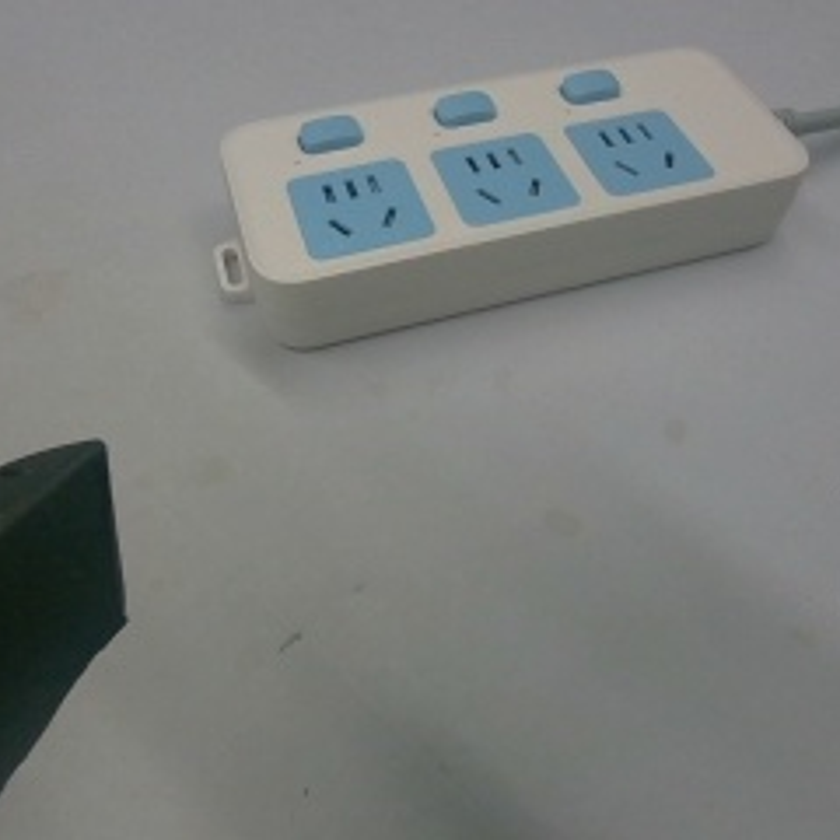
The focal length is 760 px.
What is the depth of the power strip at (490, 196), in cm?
22.7
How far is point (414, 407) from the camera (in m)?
0.204
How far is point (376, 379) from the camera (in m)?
0.210
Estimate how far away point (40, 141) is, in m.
0.269
